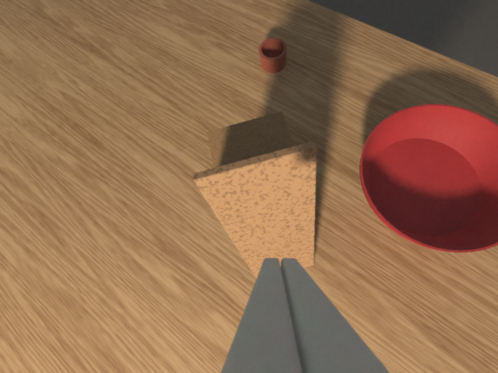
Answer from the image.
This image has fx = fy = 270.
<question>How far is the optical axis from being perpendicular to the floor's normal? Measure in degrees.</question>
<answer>71</answer>
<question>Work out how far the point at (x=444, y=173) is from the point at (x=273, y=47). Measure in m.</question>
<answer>0.26</answer>
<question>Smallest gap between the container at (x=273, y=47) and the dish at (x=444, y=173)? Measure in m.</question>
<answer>0.15</answer>
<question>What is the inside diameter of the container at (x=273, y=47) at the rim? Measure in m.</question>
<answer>0.03</answer>
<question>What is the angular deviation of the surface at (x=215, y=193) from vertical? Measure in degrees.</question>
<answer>16</answer>
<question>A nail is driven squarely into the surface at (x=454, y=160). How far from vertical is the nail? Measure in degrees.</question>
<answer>0</answer>
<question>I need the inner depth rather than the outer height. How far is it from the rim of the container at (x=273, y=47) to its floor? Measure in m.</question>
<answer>0.02</answer>
